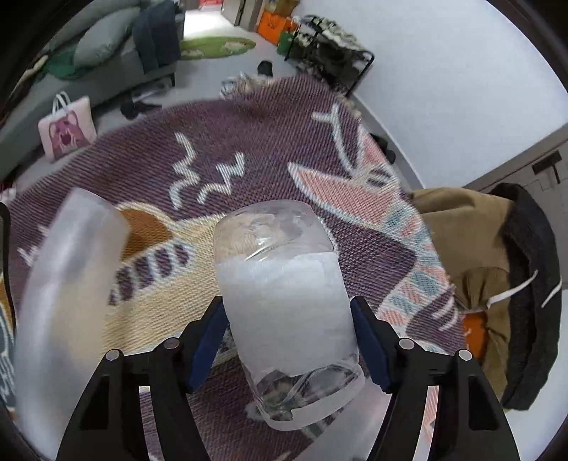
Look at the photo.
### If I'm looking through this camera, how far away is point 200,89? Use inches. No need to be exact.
42

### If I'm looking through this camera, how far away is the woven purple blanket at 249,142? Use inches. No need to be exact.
7

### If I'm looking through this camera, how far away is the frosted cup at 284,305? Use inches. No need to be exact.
4

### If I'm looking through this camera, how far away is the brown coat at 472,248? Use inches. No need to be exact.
11

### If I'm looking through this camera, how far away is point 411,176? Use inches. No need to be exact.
52

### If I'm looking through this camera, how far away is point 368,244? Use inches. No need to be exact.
7

